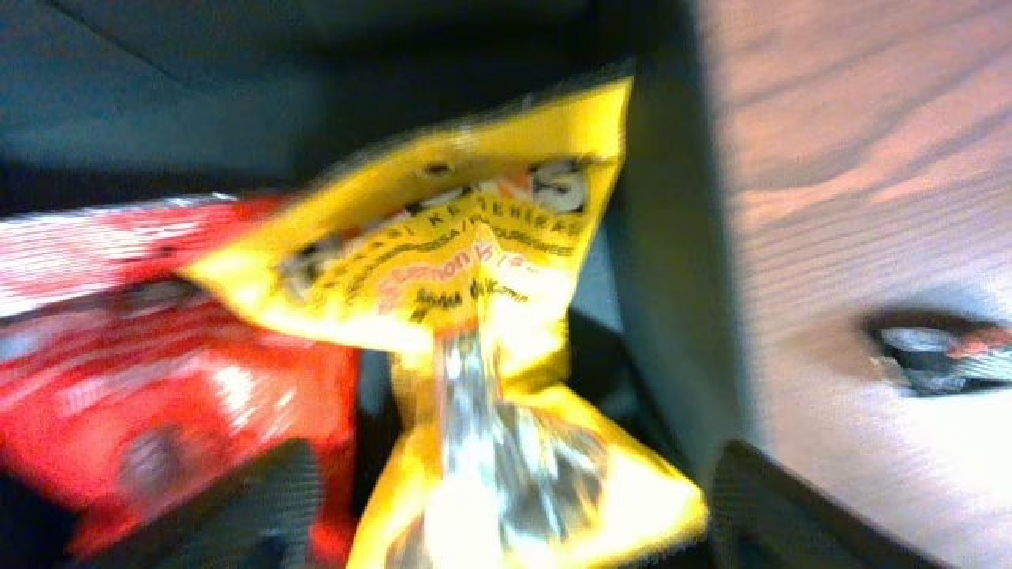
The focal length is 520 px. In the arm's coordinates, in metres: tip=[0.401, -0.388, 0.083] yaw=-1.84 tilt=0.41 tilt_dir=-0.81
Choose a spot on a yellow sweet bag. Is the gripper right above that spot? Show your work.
Yellow sweet bag: pixel (437, 285)
Where the gripper would land: (452, 354)
Offset right in the picture ~ -0.008 m
Offset up in the picture ~ 0.029 m
Picture right, in the arm's axes = (cos(yaw), sin(yaw)) = (cos(-1.84), sin(-1.84)) = (-0.266, -0.964)
Picture up, in the arm's axes = (-sin(yaw), cos(yaw)) = (0.964, -0.266)
Move = offset right * picture right + offset up * picture up = -0.008 * (-0.266, -0.964) + 0.029 * (0.964, -0.266) = (0.030, 0.000) m
New position = tip + move = (0.401, -0.388) + (0.030, 0.000) = (0.431, -0.388) m
Length of the move = sqrt(0.030**2 + 0.000**2) = 0.030 m
Lined up (within 0.02 m)? 0.030 >= 0.02, so no
